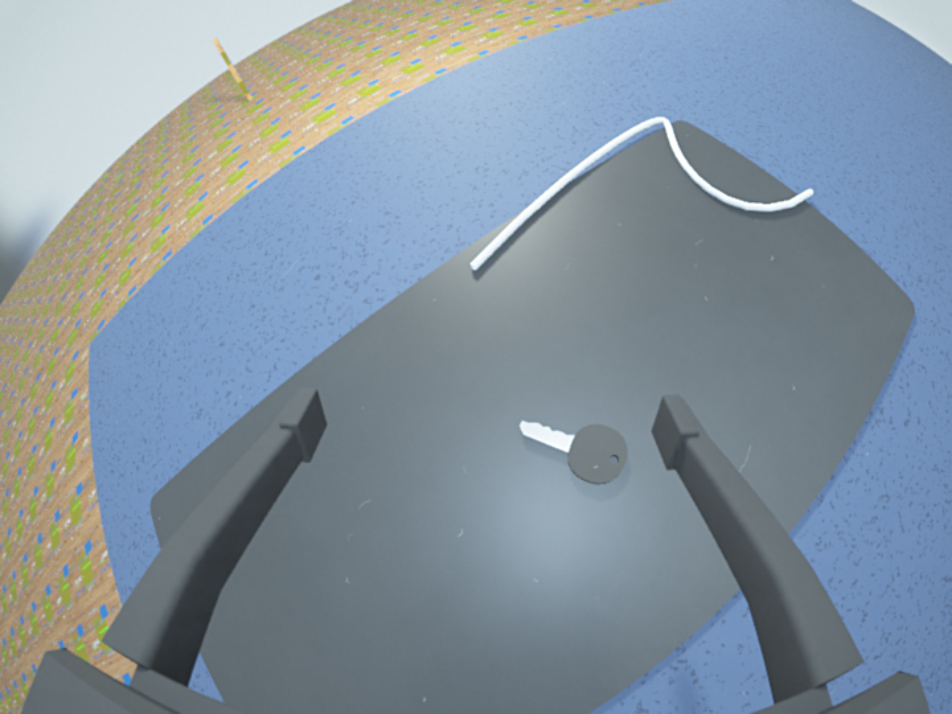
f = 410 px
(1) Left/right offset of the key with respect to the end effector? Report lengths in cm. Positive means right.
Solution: +4.1
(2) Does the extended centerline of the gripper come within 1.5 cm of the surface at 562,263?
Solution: No
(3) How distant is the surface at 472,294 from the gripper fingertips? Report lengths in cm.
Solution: 10.3
